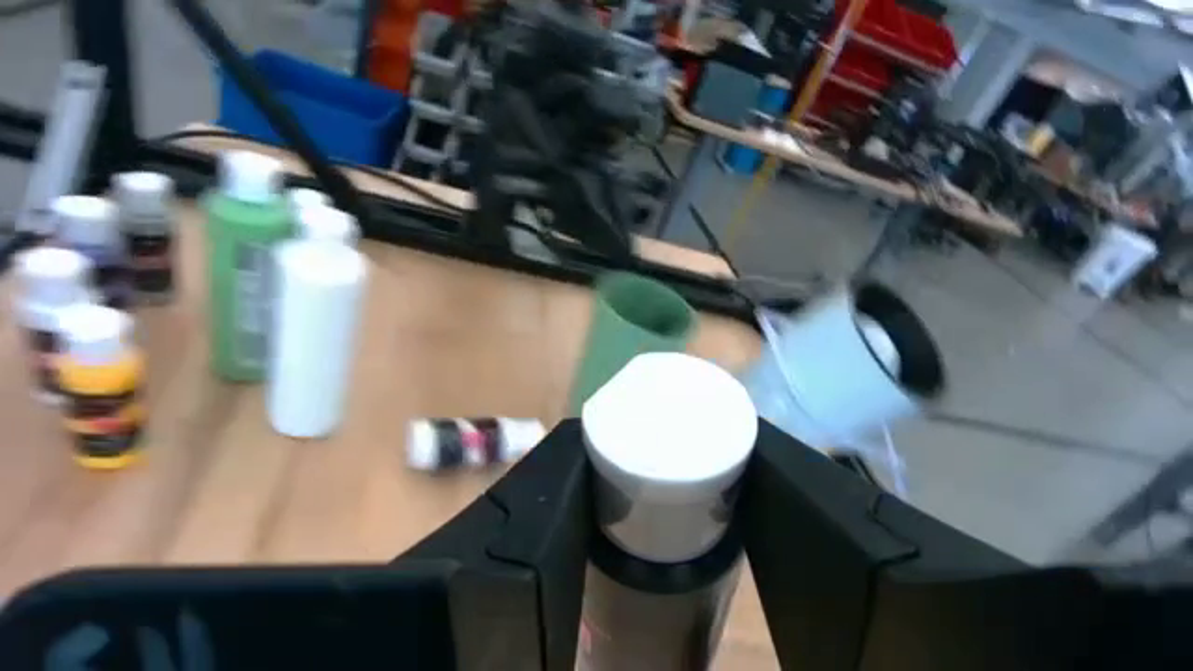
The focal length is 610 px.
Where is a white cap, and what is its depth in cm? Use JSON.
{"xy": [250, 170], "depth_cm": 36.5}
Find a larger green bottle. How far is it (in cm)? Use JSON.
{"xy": [250, 224], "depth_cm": 36.9}
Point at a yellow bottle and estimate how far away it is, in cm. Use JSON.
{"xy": [101, 364], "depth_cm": 31.6}
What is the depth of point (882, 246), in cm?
287.6
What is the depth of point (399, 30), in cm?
219.1
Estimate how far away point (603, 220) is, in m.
0.472
